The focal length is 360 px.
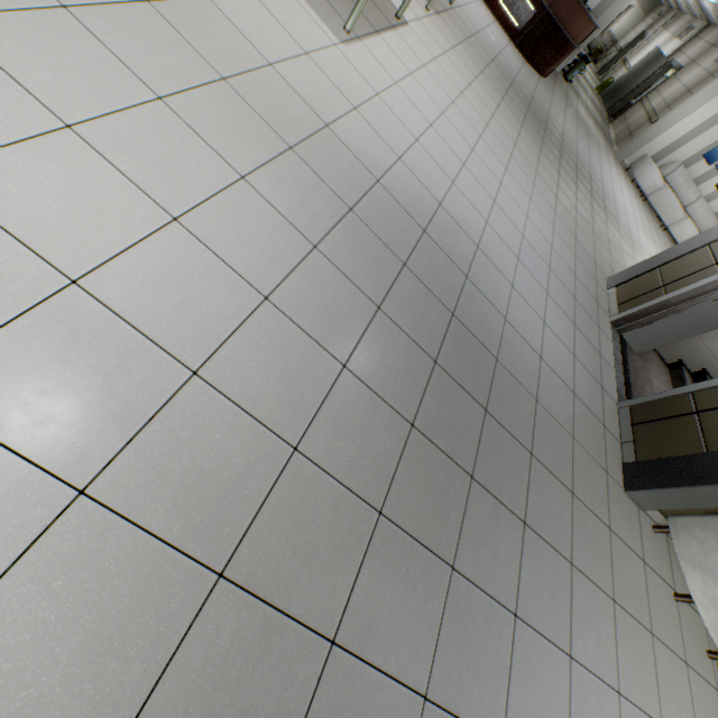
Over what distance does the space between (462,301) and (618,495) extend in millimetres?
2162

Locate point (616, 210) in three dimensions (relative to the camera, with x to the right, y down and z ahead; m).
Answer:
(5.61, -3.24, 7.83)

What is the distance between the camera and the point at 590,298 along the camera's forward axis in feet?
14.9

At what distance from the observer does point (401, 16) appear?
408 centimetres

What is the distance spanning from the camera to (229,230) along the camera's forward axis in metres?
1.71

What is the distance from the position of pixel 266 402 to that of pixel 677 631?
3.69m

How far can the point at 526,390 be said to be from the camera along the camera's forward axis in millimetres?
2783

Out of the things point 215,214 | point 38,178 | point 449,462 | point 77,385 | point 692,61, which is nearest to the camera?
point 77,385

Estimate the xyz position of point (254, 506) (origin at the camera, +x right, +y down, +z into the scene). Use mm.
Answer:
(-387, 545, 1326)

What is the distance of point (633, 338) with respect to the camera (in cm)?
466

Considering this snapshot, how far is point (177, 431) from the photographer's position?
4.16ft

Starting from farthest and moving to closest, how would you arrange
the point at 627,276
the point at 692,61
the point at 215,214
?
the point at 692,61 → the point at 627,276 → the point at 215,214

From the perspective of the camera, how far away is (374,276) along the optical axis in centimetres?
221

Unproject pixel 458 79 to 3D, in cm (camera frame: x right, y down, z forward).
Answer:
(128, -361, 463)

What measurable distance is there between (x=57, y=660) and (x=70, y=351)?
2.79 ft

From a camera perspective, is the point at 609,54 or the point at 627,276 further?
the point at 609,54

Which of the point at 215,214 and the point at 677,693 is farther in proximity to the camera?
the point at 677,693

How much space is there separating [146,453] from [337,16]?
3988 millimetres

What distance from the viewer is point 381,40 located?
3.62 meters

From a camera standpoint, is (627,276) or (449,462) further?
(627,276)

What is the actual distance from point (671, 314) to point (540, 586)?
393 cm

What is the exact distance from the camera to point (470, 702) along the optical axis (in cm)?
155

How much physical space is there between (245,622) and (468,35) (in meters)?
7.91
